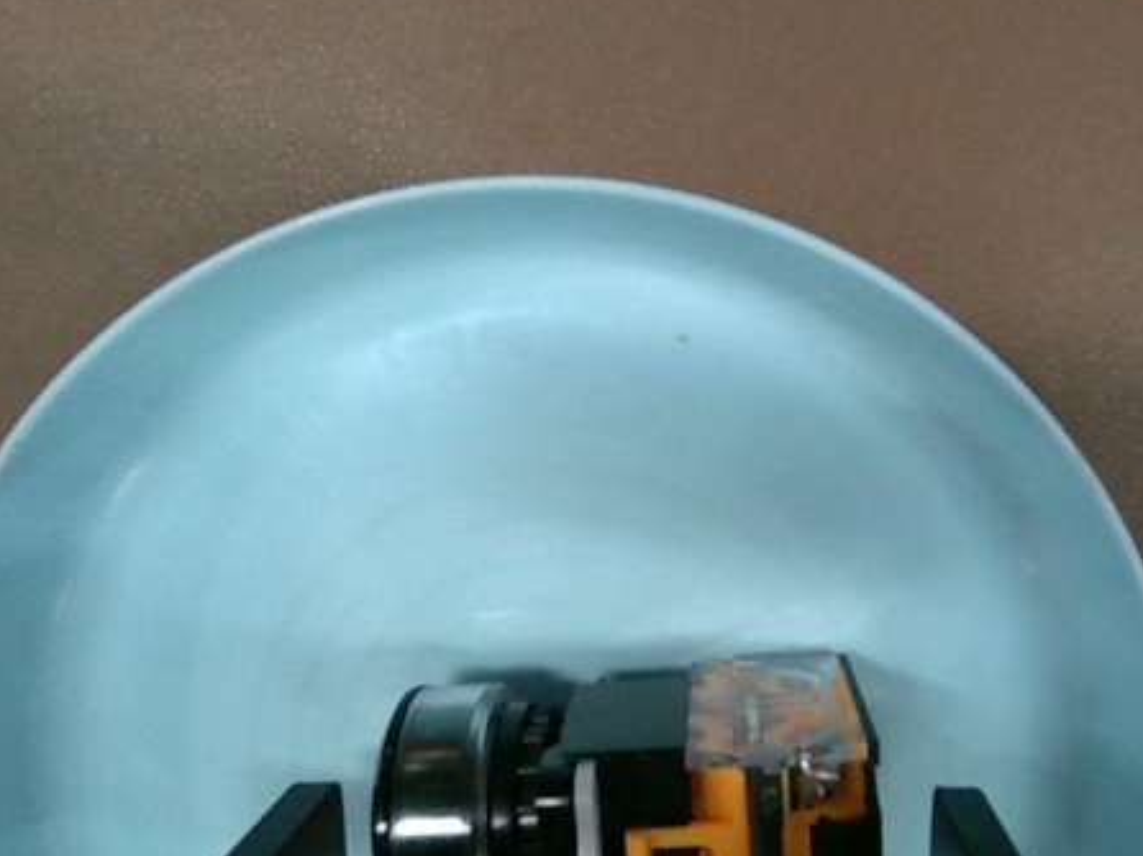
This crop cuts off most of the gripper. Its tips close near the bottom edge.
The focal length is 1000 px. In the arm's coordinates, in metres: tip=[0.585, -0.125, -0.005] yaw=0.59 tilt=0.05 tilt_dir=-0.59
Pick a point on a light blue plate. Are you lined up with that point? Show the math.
Light blue plate: pixel (580, 429)
Where the gripper would land: (637, 842)
Gap right in the picture ≈ -0.007 m
Gap up in the picture ≈ 0.069 m
Picture right, in the arm's axes = (cos(yaw), sin(yaw)) = (cos(0.59), sin(0.59)) = (0.831, 0.556)
Picture up, in the arm's axes = (-sin(yaw), cos(yaw)) = (-0.556, 0.831)
Move = gap right × picture right + gap up × picture up = -0.007 × (0.831, 0.556) + 0.069 × (-0.556, 0.831) = (-0.044, 0.053) m
New position = tip + move = (0.585, -0.125) + (-0.044, 0.053) = (0.541, -0.072) m
Distance to move = √((-0.044)² + 0.053²) = 0.069 m
Lined up (within 0.02 m)? 0.069 ≥ 0.02, so no
